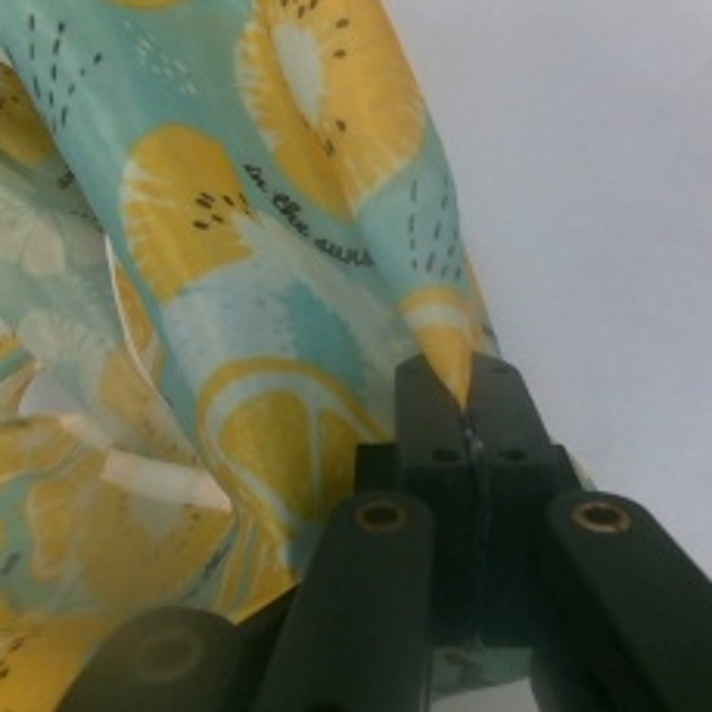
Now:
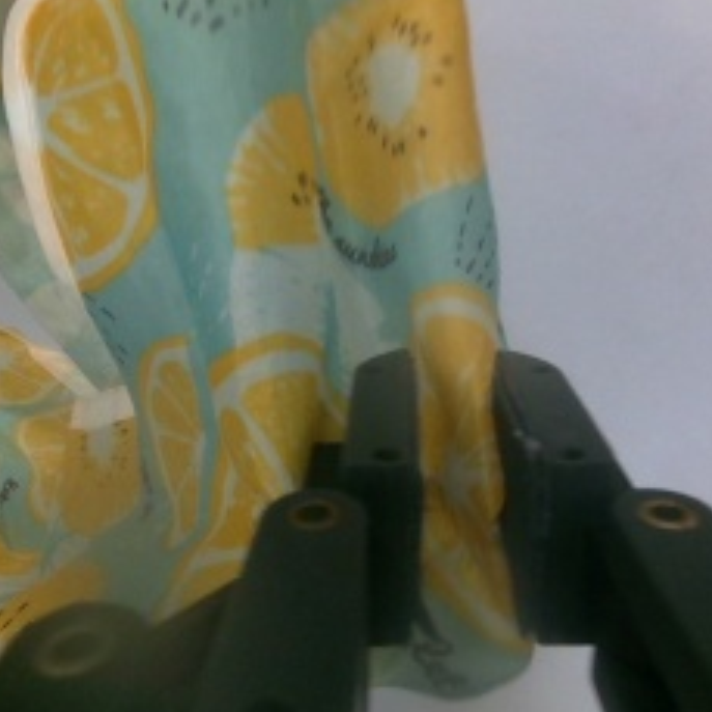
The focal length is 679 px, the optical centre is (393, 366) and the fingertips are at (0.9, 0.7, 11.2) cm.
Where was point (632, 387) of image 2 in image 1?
[663, 386]
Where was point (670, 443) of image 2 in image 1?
[704, 445]
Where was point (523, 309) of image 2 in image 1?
[544, 307]
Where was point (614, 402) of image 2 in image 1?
[643, 402]
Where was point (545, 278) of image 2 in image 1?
[566, 274]
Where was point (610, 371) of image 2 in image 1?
[639, 370]
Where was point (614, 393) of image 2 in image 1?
[643, 393]
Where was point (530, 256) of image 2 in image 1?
[549, 252]
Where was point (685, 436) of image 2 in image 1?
out of view
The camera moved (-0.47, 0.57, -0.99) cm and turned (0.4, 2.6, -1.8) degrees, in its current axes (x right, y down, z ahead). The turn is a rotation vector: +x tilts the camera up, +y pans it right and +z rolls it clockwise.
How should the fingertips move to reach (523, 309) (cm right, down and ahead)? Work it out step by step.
Same point in image 1: (544, 307)
Lens distortion: small
Without the rotation = (544, 307) rotated by (-0.4, -2.6, 1.8) degrees = (514, 317)
Parallax in x = 514 - 523 = -9 px, too small to triangulate
Depth by eye ≈ 35.0 cm
Right of the camera = (x - centre x) × depth / focal length = (523 - 393) × 35.0 / 679 = 6.7 cm
Down from the camera = (y - centre y) × depth / focal length = (309 - 366) × 35.0 / 679 = -2.9 cm
Offset = (right, down, depth) - fingertips = (6.7, -2.9, 35.0) - (0.9, 0.7, 11.2) = (5.8, -3.6, 23.8) cm
Between the fingers? no
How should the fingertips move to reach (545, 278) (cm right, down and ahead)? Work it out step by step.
Same point in image 1: (566, 274)
Lens distortion: small
Without the rotation = (566, 274) rotated by (-0.4, -2.6, 1.8) degrees = (536, 285)
Parallax in x = 536 - 545 = -9 px, too small to triangulate
Depth by eye ≈ 35.2 cm
Right of the camera = (x - centre x) × depth / focal length = (545 - 393) × 35.2 / 679 = 7.9 cm
Down from the camera = (y - centre y) × depth / focal length = (278 - 366) × 35.2 / 679 = -4.6 cm
Offset = (right, down, depth) - fingertips = (7.9, -4.6, 35.2) - (0.9, 0.7, 11.2) = (7.0, -5.3, 24.0) cm
Between the fingers? no
